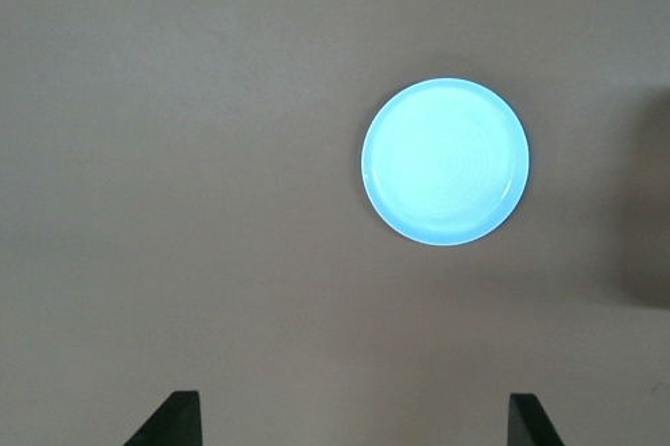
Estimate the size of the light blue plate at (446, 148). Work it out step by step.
True size ~ 18.6 cm
Opposite edges: (361, 161), (529, 161)
Size in the image = 529 - 361 = 168 px
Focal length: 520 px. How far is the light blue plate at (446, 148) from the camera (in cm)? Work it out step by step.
Depth = focal length * true size / size in the image = 520 * 18.6 / 168 = 57.6 cm
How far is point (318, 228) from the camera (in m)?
0.62
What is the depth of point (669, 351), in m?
0.64
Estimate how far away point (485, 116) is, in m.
0.58
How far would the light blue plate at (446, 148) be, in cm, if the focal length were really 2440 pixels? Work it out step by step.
Depth = focal length * true size / size in the image = 2440 * 18.6 / 168 = 270.1 cm
